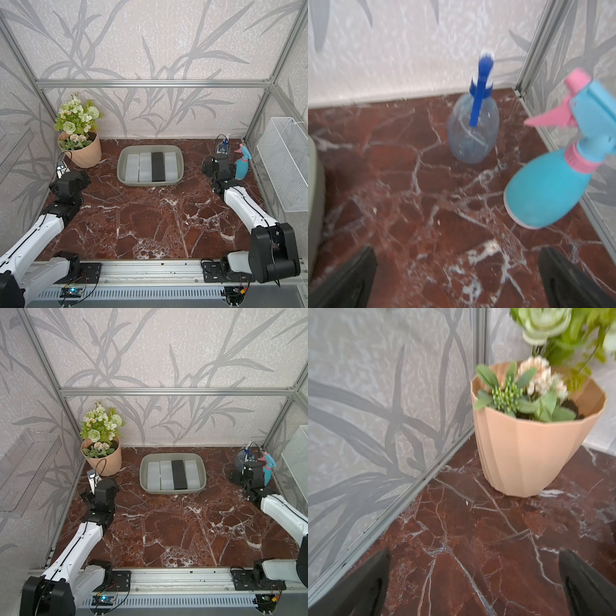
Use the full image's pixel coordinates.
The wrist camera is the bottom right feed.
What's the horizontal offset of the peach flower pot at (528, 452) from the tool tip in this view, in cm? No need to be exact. 8 right
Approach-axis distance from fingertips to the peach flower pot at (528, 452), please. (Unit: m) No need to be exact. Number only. 0.15
